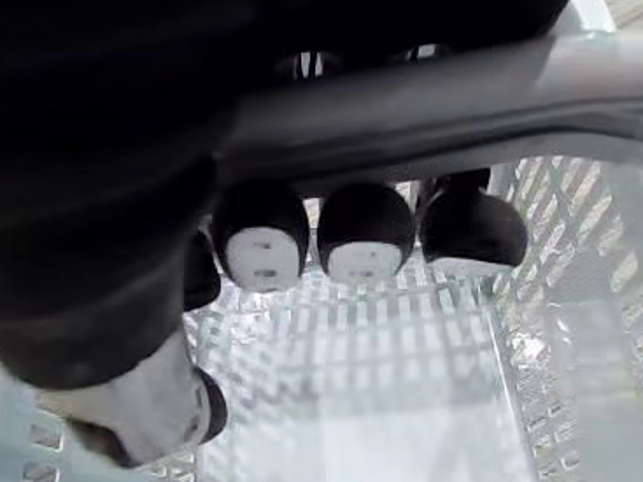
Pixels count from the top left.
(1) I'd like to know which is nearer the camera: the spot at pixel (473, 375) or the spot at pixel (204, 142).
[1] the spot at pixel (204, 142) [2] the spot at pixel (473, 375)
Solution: 1
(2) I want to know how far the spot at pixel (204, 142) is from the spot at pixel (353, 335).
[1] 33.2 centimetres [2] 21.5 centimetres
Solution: 1
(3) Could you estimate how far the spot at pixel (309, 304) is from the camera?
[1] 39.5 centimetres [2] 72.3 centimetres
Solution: 1
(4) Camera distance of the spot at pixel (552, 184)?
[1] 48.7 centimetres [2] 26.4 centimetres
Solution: 2
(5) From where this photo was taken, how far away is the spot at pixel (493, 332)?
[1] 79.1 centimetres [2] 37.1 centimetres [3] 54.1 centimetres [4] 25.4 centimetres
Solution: 2
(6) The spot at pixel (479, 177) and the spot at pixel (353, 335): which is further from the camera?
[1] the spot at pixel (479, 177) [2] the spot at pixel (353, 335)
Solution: 2
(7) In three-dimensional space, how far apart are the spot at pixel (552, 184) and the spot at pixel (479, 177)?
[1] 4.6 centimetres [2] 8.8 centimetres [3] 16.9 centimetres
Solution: 3
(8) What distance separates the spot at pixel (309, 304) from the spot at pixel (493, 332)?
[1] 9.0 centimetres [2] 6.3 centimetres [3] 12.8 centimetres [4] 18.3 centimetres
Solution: 3
